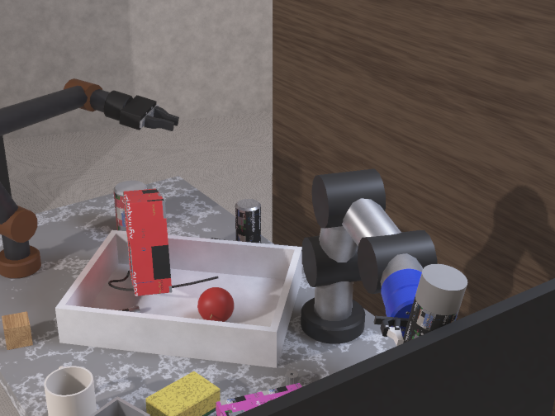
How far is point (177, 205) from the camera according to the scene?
2062mm

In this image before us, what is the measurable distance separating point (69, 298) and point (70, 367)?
0.227 metres

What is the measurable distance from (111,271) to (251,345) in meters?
0.420

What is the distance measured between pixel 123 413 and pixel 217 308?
30.5 centimetres

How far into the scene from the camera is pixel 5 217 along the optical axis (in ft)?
5.564

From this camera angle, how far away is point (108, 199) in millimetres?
2088

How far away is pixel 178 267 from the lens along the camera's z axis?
1785 millimetres

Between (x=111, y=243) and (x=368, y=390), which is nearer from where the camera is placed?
(x=368, y=390)

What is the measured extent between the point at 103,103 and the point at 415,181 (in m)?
0.766

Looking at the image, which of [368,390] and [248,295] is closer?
[368,390]

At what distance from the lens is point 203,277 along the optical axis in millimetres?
1758

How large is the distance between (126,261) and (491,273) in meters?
0.755

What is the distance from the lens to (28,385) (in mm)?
1448

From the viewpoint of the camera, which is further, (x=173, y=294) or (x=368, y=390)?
(x=173, y=294)

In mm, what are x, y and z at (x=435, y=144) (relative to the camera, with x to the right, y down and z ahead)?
(332, -133, 1827)

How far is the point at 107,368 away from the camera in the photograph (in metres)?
1.491

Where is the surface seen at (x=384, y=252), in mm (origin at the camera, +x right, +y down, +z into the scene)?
(163, 67, 1325)

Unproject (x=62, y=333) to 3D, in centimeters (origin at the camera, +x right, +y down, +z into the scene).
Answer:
(-38.8, 22.6, 154.6)

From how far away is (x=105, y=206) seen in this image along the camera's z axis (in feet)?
6.732

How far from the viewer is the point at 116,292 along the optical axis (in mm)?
1705

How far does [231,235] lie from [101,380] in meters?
0.557
